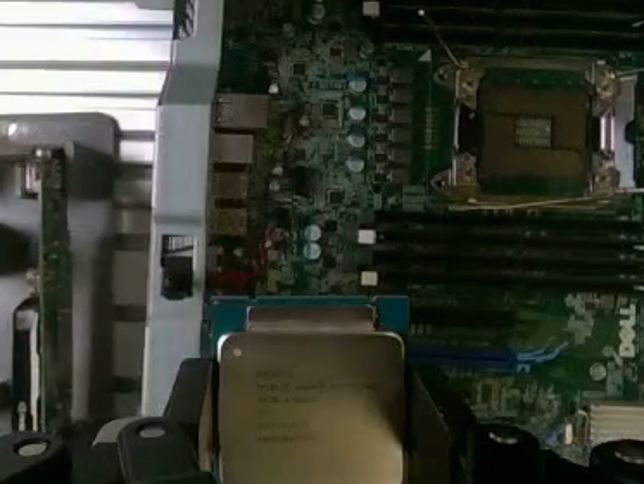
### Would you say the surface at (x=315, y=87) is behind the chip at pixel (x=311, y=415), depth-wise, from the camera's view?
yes

